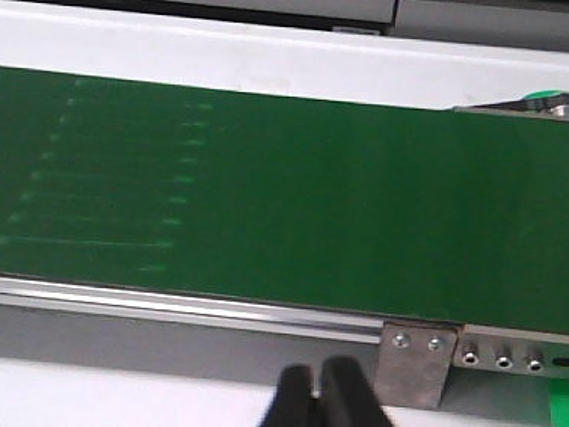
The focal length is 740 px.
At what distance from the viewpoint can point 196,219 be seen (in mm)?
364

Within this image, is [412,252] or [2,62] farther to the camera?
[2,62]

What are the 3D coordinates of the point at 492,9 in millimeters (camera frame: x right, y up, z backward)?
(162, 158, -575)

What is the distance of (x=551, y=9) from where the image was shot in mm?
569

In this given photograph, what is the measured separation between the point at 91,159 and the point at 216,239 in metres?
0.087

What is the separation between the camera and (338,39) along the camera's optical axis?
59.1cm

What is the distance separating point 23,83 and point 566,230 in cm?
30.6

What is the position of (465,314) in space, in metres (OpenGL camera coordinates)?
(0.080, -0.045, -0.327)

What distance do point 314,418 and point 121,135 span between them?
13.04 inches

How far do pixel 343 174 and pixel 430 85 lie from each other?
0.200 m

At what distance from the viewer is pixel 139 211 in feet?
1.202

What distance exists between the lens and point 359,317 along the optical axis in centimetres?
33.1

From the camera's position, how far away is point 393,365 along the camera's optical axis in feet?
1.142

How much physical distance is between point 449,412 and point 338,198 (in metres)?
0.122

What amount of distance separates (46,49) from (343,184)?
30.6 centimetres

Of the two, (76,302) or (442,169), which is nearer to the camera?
(76,302)

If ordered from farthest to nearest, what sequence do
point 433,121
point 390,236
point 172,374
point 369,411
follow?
point 433,121 → point 172,374 → point 390,236 → point 369,411

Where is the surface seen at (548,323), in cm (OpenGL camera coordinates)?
(11.6, -4.8, -32.4)

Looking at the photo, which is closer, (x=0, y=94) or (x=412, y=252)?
(x=412, y=252)

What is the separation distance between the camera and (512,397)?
1.244 feet

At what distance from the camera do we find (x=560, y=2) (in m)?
0.569

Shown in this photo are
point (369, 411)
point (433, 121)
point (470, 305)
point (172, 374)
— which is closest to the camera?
point (369, 411)

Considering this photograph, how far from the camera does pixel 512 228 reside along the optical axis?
1.189ft
